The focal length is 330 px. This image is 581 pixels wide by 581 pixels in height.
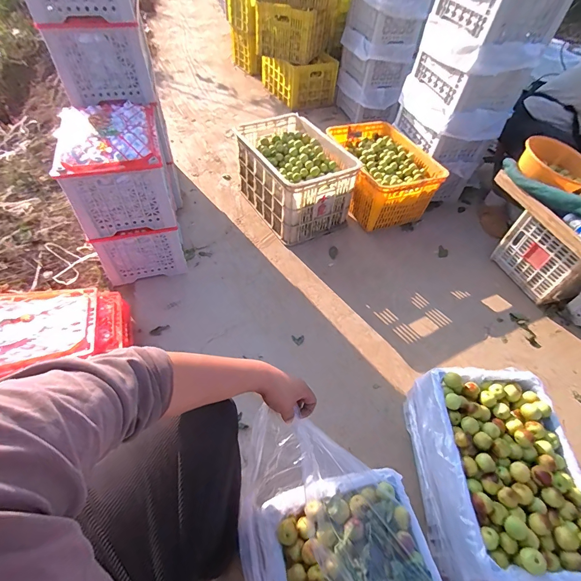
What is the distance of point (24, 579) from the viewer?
0.18 meters

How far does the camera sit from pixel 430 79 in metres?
1.33

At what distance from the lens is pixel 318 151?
136.7cm

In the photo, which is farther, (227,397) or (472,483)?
(472,483)

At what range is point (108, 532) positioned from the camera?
40.7cm

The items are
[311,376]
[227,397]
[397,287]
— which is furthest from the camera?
[397,287]

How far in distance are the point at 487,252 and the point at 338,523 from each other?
1.22m

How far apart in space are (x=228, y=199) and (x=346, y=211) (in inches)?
21.38

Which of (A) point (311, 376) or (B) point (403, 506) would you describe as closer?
(B) point (403, 506)

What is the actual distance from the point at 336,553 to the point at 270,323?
26.70 inches

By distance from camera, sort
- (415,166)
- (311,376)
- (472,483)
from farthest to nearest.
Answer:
(415,166) > (311,376) > (472,483)

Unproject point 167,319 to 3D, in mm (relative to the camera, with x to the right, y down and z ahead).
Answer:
(-418, 98, 1127)

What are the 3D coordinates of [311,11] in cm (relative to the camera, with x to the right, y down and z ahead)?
(11.3, -147.3, 174.6)

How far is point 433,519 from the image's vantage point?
2.548 feet

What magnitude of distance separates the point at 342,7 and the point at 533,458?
250.5cm

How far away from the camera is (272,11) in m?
1.80

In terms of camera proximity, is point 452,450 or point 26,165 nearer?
point 452,450

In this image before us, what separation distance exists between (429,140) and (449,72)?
235mm

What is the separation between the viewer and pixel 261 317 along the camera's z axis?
1.16 metres

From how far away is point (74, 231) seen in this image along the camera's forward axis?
1.26 metres

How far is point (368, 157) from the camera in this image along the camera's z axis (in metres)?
1.45

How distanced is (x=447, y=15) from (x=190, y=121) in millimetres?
1338

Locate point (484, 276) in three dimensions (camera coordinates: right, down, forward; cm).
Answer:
(77.3, -5.5, 132.0)
